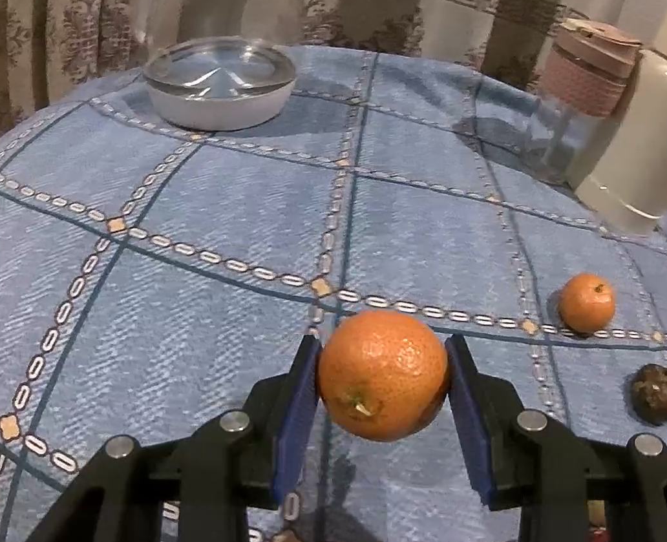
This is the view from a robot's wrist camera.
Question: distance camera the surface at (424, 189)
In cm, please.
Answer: 29.7 cm

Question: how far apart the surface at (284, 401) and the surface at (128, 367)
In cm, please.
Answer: 10.9 cm

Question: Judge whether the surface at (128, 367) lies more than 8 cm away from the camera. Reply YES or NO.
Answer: YES

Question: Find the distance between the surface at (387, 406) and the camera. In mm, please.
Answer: 100 mm

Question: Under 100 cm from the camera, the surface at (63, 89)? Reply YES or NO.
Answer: YES

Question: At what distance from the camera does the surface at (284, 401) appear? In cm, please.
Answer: 9.0 cm

